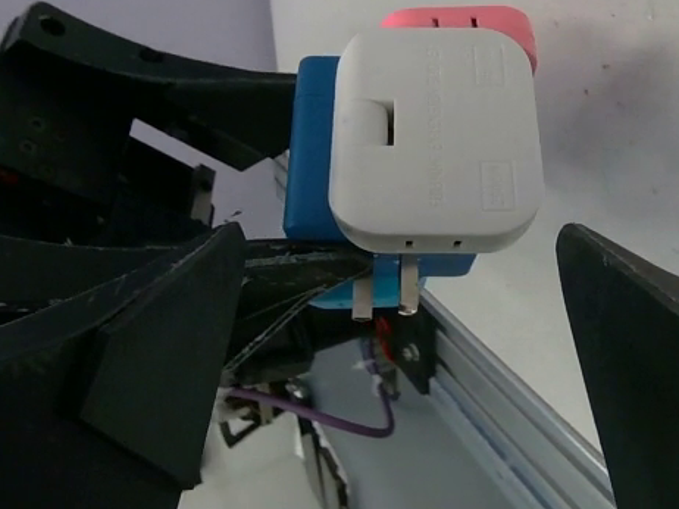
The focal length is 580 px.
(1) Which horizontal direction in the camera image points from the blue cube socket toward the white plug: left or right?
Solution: Right
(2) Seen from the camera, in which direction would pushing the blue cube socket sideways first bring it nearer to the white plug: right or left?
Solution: Right
